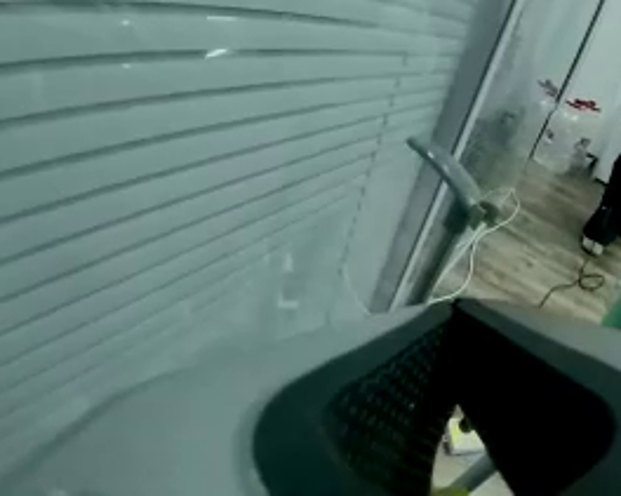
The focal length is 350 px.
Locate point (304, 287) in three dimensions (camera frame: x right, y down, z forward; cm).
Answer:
(-0.8, 4.9, 46.2)

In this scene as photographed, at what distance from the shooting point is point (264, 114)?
0.781 ft

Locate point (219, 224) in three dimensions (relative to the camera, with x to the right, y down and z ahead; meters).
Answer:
(-0.067, -0.016, 0.277)

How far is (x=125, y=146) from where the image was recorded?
18.3 centimetres

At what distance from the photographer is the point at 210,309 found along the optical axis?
334 millimetres

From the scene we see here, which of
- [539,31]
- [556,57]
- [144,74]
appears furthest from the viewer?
[556,57]

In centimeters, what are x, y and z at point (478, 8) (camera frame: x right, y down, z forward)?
(20.0, -30.1, 34.3)

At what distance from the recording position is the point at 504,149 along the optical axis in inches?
37.27

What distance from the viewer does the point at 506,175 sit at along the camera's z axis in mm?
1295

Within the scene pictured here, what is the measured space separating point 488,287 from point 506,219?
0.518 meters

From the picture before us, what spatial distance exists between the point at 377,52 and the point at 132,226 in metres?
0.232

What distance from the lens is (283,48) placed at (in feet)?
0.685

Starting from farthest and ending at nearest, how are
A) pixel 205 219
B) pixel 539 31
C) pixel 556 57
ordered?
pixel 556 57 > pixel 539 31 > pixel 205 219

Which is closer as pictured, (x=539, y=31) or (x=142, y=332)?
(x=142, y=332)

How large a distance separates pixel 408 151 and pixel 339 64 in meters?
0.235

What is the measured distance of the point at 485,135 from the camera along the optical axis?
27.53 inches

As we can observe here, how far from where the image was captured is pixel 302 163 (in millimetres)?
304

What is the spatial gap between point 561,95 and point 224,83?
2637 millimetres

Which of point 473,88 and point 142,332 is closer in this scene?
point 142,332

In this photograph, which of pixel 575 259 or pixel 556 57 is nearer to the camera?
pixel 556 57

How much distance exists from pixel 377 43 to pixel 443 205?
0.398 m

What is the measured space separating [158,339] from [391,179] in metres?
0.332

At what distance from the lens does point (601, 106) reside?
72.17 inches
